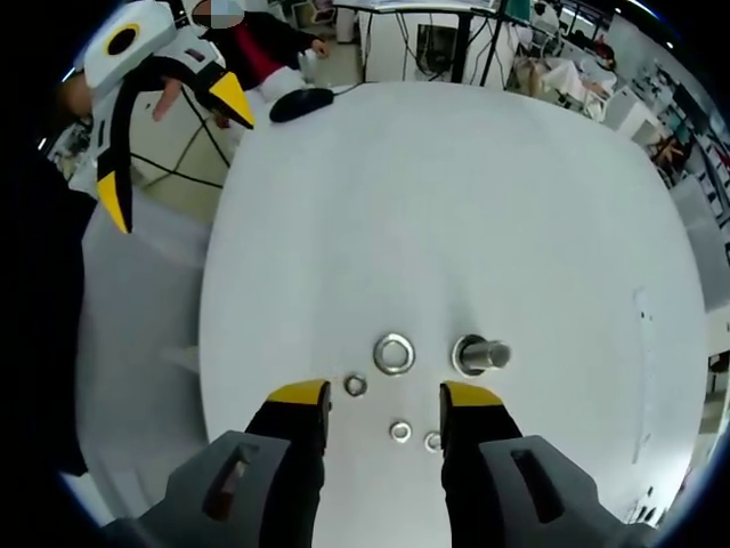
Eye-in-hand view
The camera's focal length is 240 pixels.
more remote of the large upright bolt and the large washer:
the large washer
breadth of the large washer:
3.6 cm
